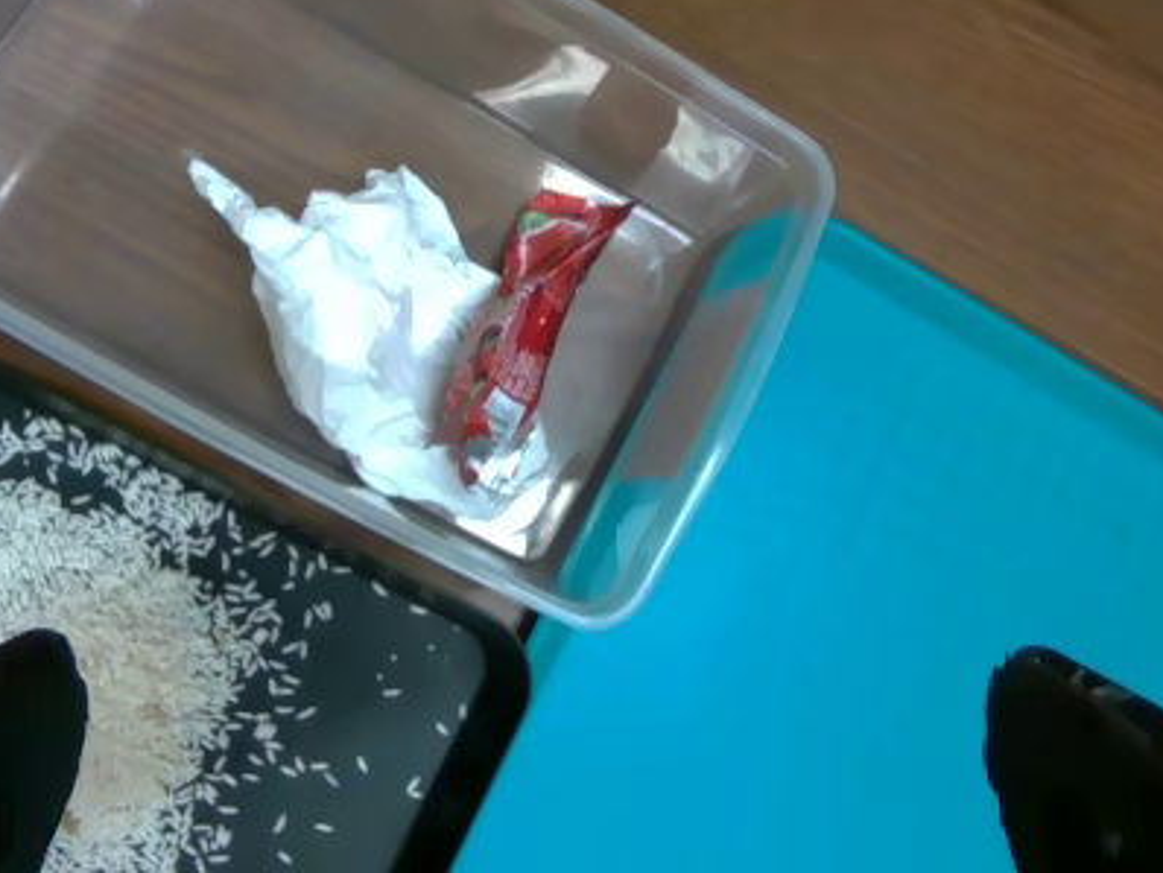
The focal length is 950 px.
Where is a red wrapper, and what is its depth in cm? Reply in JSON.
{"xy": [568, 226], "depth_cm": 39.1}
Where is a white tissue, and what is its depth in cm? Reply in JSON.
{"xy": [372, 290], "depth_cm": 34.6}
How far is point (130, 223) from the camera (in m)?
0.373
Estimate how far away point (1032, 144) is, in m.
0.469
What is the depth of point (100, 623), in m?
0.347
